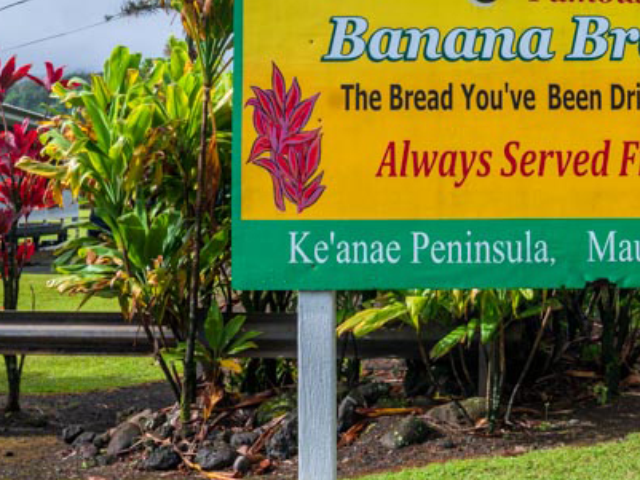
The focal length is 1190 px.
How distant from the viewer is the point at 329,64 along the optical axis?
433 centimetres

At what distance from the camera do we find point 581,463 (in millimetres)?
6984

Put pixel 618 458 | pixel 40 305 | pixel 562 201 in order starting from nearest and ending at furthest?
1. pixel 562 201
2. pixel 618 458
3. pixel 40 305

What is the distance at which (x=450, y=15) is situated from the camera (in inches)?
170

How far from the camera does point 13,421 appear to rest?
898 cm

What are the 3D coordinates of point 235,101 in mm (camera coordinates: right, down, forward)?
(-290, -487, 4243)

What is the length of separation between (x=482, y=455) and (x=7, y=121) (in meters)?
5.80

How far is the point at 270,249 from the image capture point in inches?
170

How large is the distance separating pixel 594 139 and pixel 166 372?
13.8 feet

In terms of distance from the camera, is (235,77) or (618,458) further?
(618,458)

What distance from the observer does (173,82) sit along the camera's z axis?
24.7 ft

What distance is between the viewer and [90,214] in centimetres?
813

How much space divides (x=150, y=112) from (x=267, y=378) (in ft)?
6.81

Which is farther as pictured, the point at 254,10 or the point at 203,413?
the point at 203,413

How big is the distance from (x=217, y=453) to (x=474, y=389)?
189 centimetres

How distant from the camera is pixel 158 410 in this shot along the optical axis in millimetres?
8218

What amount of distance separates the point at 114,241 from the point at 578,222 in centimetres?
404

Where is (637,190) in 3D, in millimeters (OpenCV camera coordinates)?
(1161, -183, 4251)

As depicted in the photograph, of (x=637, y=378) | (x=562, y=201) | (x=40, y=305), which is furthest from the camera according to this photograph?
(x=40, y=305)

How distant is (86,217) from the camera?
8225mm

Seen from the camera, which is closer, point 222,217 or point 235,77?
point 235,77

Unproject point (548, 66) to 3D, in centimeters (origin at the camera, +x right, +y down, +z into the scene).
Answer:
(84, -64, 430)

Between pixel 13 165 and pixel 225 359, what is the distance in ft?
7.75
